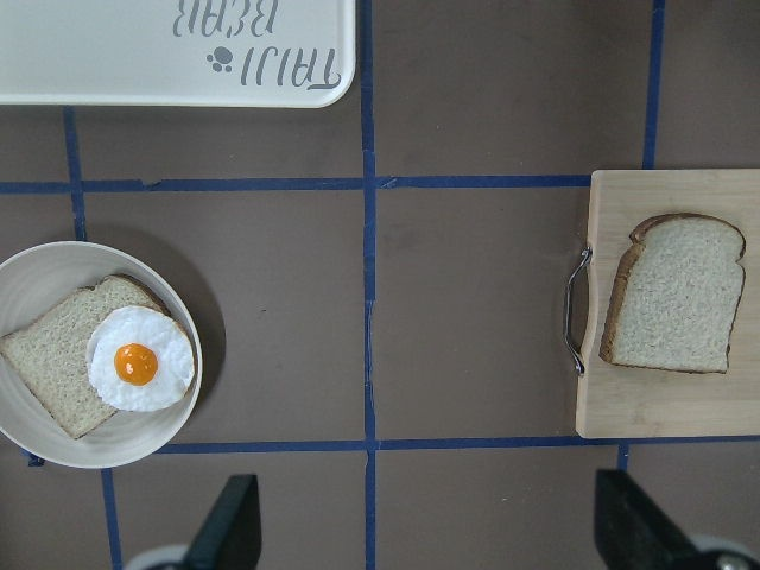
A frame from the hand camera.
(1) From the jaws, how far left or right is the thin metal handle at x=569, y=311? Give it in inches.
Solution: right: 6.0 inches
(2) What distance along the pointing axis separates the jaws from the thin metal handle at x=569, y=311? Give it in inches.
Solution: around 13.1 inches
